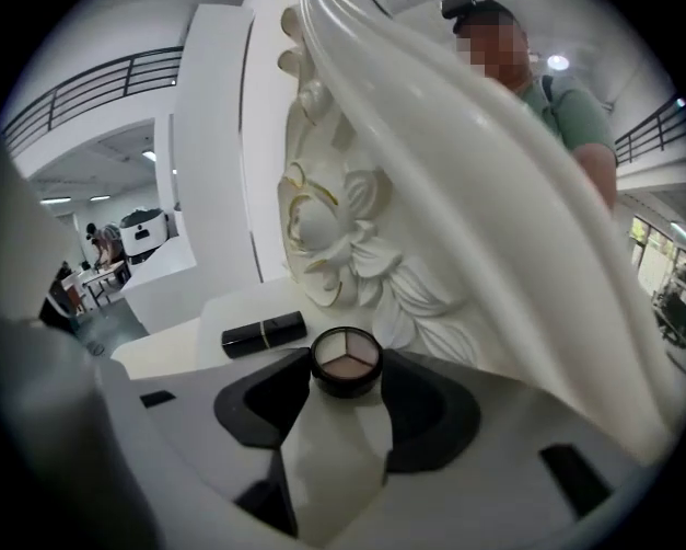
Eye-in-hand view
From this vantage point, how far off is the round eyeshadow compact at pixel [346, 362]? Reply in plain English.
=> Roughly 108 millimetres from the viewpoint.
In this picture, how far from the camera is the point at [322, 370]? Reply in plain English.
=> The camera is 108 millimetres from the point at [322, 370].
Need to know how much deeper the point at [235, 149] is than the point at [430, 278]. Reply in plain English.
=> by 384 millimetres
In this picture, how far from the camera is the point at [427, 329]? Reply in plain English.
=> It's 79 millimetres away.
How far into the scene is the point at [394, 277], counting from the camera? Reply in plain English.
=> I'd say 86 millimetres.
What is the distance between the camera and the point at [326, 149]? Reply in plain English.
=> Looks like 91 millimetres.
So how far away from us is the point at [364, 413] in this picture? Reply in plain English.
=> Somewhere near 90 millimetres.
Estimate, in the real 3D scene, the distance from the point at [326, 149] to the round eyeshadow compact at pixel [346, 362]. Reply in plain English.
=> roughly 144 millimetres
